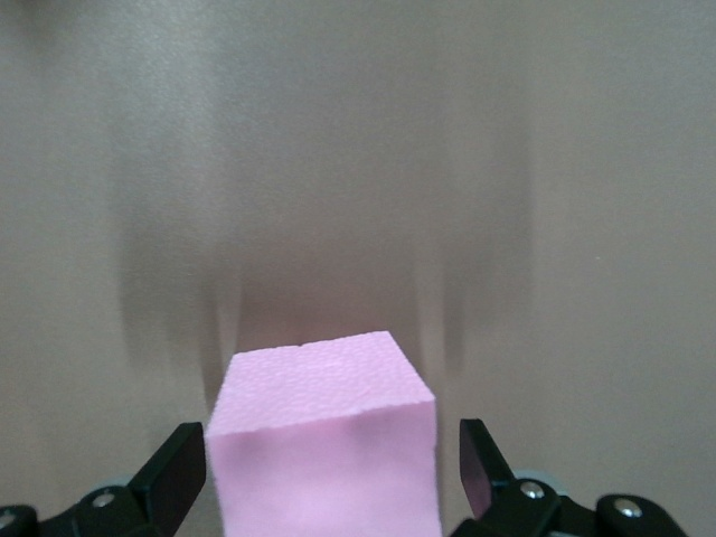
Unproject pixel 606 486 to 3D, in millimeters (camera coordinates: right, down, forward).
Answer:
(117, 103, 204)

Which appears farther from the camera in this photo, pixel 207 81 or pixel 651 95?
pixel 651 95

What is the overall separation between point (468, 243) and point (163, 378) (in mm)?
128

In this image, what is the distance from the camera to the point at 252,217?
0.16 m

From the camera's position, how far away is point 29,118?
143 millimetres

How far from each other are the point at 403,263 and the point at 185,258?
82 mm

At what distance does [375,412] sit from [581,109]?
0.475 feet

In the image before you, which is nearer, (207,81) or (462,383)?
(207,81)

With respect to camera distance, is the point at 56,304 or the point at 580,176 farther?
the point at 580,176

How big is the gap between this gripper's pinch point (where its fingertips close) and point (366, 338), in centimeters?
3.6

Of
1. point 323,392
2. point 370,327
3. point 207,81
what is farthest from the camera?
point 370,327

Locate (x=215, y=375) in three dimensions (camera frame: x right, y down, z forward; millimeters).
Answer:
(-56, 40, 165)

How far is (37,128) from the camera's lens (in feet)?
0.47

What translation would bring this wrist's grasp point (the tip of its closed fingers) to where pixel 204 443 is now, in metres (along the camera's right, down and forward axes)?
(-0.043, 0.000, -0.017)

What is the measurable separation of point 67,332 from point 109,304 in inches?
0.69

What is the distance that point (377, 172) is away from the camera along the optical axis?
0.16m

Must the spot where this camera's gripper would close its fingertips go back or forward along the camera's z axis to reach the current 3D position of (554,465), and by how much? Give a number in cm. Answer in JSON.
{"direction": "forward", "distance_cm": 3.4}

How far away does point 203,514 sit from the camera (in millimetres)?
172

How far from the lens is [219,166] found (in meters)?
0.15

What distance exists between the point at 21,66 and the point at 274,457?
0.15 meters

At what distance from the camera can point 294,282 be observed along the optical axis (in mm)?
165

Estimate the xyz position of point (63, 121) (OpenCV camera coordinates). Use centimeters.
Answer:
(-10.0, -5.0, 14.4)

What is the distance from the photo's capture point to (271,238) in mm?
161

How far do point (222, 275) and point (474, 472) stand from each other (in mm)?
108

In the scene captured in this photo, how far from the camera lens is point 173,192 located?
15.3 cm

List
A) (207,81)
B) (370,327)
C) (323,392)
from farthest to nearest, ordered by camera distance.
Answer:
1. (370,327)
2. (207,81)
3. (323,392)

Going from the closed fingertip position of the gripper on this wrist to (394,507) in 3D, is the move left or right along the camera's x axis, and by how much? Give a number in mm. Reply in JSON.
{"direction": "right", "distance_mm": 20}
